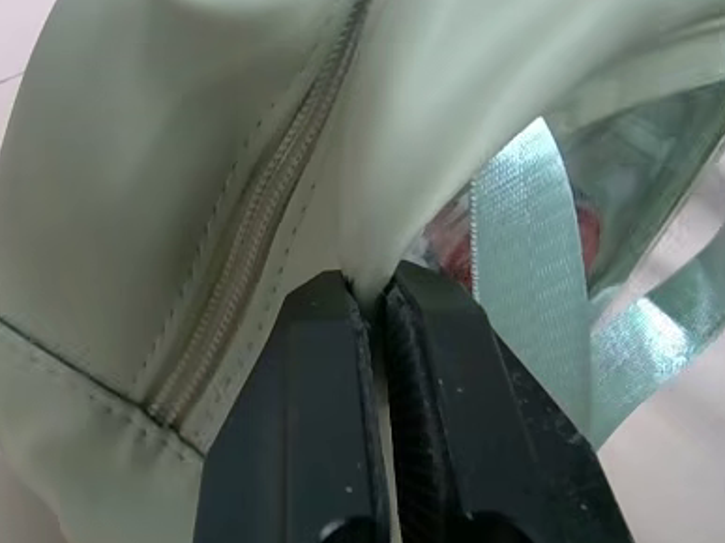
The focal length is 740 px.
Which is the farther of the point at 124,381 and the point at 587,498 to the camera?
the point at 124,381

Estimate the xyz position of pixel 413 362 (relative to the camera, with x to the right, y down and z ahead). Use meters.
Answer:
(0.005, 0.009, 0.074)

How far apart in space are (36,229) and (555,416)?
8.8 centimetres

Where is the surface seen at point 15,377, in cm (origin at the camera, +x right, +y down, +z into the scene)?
(-6.1, 1.9, 12.6)

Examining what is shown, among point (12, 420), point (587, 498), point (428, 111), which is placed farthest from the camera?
point (12, 420)

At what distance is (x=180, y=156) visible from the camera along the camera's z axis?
0.111 m

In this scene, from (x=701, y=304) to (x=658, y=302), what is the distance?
1.1 centimetres

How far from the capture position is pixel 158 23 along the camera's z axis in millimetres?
104

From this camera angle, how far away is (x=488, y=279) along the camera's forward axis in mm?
118

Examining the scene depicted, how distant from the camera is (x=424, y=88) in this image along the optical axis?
0.098m

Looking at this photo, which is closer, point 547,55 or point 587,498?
point 587,498

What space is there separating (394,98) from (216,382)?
52 mm

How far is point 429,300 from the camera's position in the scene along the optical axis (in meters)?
0.081

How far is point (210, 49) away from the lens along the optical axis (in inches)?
4.14

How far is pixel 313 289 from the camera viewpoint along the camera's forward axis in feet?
0.294

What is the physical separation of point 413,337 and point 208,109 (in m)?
0.054

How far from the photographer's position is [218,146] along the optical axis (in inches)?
4.38

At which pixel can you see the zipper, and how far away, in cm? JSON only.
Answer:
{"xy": [261, 206], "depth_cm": 11.2}
